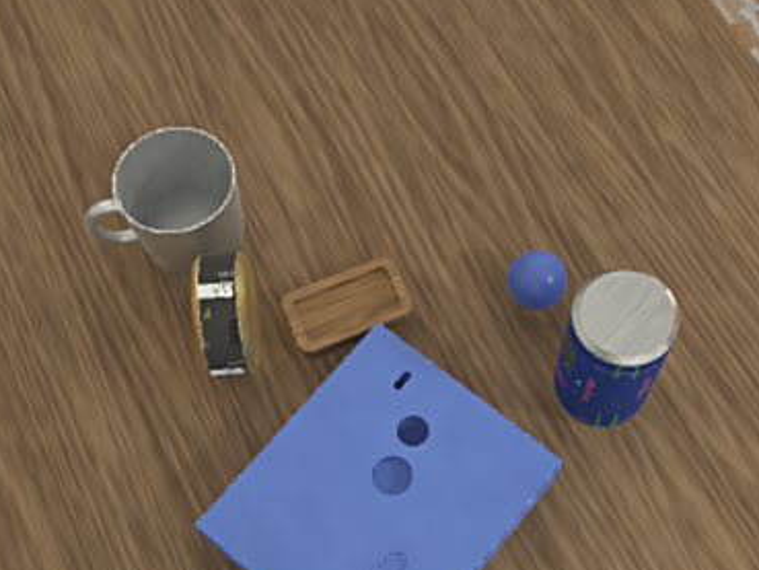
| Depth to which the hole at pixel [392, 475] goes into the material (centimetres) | 1.0 |
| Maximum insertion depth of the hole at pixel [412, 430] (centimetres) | 2.1 |
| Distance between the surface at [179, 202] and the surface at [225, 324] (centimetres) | 16.4 |
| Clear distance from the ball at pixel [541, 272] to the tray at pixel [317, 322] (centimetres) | 6.9 |
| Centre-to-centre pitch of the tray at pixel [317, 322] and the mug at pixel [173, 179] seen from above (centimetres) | 13.5 |
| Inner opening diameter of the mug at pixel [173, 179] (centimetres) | 8.2 |
